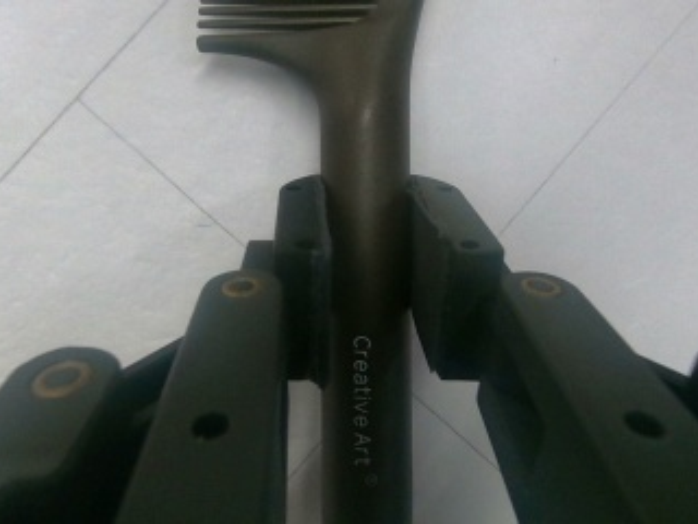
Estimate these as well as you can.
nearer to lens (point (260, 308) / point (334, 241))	Point (260, 308).
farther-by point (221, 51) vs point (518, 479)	0.027 m.
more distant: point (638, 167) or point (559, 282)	Point (638, 167).
